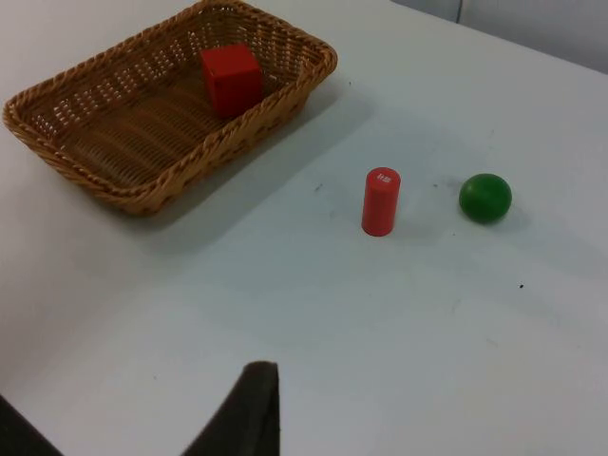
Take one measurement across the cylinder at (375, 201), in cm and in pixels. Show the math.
Physical size ≈ 2.7 cm
Edges: (364, 200), (396, 203)
Size in pixels = sqrt((396 - 364)^2 + (203 - 200)^2) = 32 px
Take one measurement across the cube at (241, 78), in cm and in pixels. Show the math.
Physical size ≈ 5.6 cm
Edges: (206, 85), (261, 75)
Size in pixels = sqrt((261 - 206)^2 + (85 - 75)^2) = 56 px
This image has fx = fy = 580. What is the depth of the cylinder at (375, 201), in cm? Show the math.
Depth = focal length * physical size / size in pixels = 580 * 2.7 / 32 = 48.9 cm
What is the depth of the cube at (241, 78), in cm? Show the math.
Depth = focal length * physical size / size in pixels = 580 * 5.6 / 56 = 58.0 cm
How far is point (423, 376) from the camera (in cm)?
42.5
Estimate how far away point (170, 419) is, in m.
0.404
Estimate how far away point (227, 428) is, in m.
0.087
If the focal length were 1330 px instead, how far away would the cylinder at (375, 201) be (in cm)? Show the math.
Depth = focal length * physical size / size in pixels = 1330 * 2.7 / 32 = 112.2 cm
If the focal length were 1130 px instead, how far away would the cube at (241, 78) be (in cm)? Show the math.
Depth = focal length * physical size / size in pixels = 1130 * 5.6 / 56 = 113.0 cm
